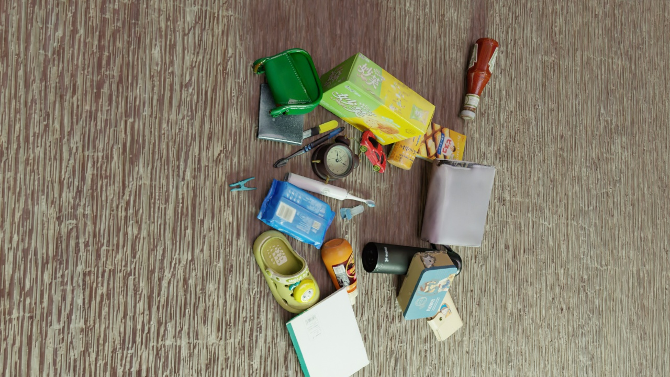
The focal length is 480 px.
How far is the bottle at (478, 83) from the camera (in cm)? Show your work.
Edge pixels: (488, 37), (467, 119)
Physical span parallel to the image plane ≈ 21.3 cm
Span in the image = √((488 − 467)² + (119 − 37)²) = 85 px
Distance from the camera = focal length × physical span / span in the image = 480 × 21.3 / 85 = 120.3 cm
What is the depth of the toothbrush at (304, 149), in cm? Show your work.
Edge pixels: (273, 166), (344, 128)
Physical span parallel to the image plane ≈ 17.2 cm
Span in the image = √((344 − 273)² + (166 − 128)²) = 81 px
Distance from the camera = focal length × physical span / span in the image = 480 × 17.2 / 81 = 101.9 cm
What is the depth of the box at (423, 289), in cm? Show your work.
Edge pixels: (442, 250), (407, 319)
Physical span parallel to the image plane ≈ 17.3 cm
Span in the image = √((442 − 407)² + (319 − 250)²) = 77 px
Distance from the camera = focal length × physical span / span in the image = 480 × 17.3 / 77 = 107.8 cm
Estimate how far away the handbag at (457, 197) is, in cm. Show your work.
Edge pixels: (465, 161), (450, 245)
Physical span parallel to the image plane ≈ 20.0 cm
Span in the image = √((465 − 450)² + (245 − 161)²) = 85 px
Distance from the camera = focal length × physical span / span in the image = 480 × 20.0 / 85 = 112.9 cm
